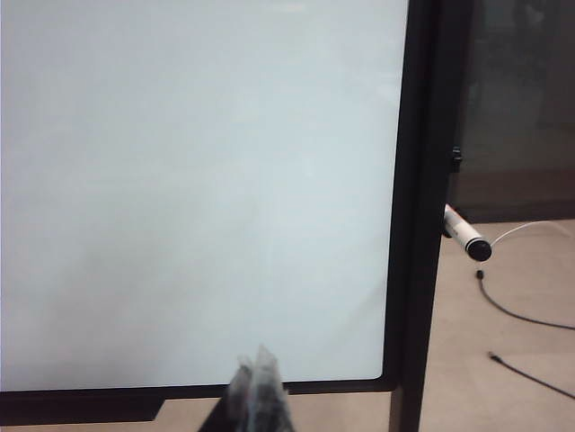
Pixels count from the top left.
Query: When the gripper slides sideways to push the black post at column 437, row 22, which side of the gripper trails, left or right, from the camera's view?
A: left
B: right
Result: A
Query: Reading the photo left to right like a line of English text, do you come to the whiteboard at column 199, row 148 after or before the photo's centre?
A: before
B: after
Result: A
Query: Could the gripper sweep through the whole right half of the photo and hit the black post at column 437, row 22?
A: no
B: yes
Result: B
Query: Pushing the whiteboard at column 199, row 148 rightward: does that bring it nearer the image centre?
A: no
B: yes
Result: B
